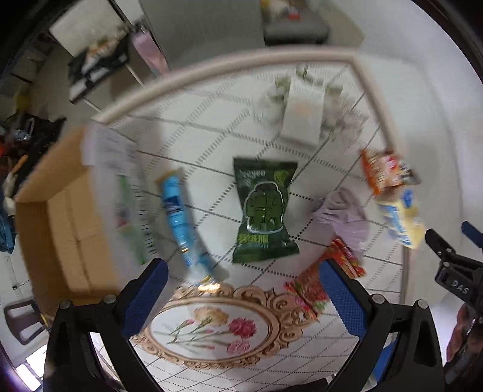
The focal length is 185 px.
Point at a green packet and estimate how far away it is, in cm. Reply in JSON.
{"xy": [263, 211], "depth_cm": 20.8}
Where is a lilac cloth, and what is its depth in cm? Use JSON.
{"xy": [347, 217], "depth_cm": 21.4}
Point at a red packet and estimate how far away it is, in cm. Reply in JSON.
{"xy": [313, 282], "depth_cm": 22.0}
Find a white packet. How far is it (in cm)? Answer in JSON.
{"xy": [303, 116], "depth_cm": 23.0}
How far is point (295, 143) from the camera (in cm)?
23.8
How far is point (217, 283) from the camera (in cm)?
24.7
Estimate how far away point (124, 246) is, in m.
0.16
